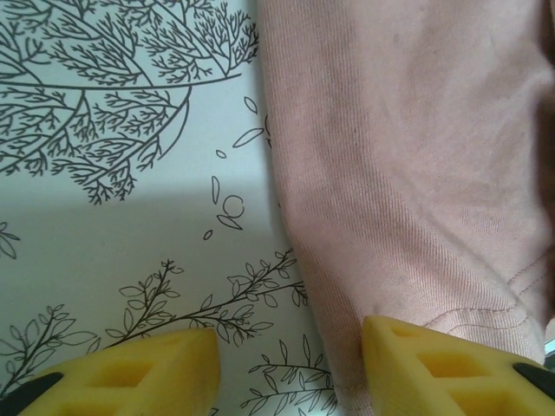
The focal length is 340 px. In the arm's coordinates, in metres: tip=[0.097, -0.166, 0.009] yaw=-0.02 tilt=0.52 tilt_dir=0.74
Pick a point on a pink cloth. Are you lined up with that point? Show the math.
Pink cloth: pixel (408, 147)
Going straight down, the gripper lands at: (281, 326)
Gap right in the image ≈ 0.040 m
Gap up in the image ≈ 0.051 m
Image right, in the arm's axes = (cos(yaw), sin(yaw)) = (cos(-0.02), sin(-0.02)) = (1.000, -0.020)
Image up, in the arm's axes = (-sin(yaw), cos(yaw)) = (0.020, 1.000)
Move = gap right × image right + gap up × image up = 0.040 × (1.000, -0.020) + 0.051 × (0.020, 1.000) = (0.041, 0.050) m
Goal = tip + move = (0.097, -0.166) + (0.041, 0.050) = (0.138, -0.116) m
Distance to move = √(0.041² + 0.050²) = 0.065 m
Lined up (within 0.02 m)? 0.065 ≥ 0.02, so no
